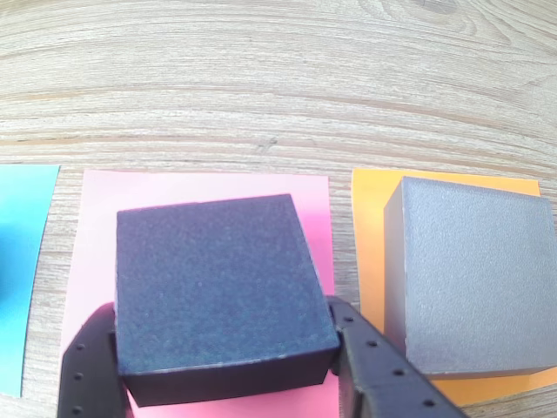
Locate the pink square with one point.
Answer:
[201,187]

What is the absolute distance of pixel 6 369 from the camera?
0.488ft

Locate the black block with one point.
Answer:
(223, 295)
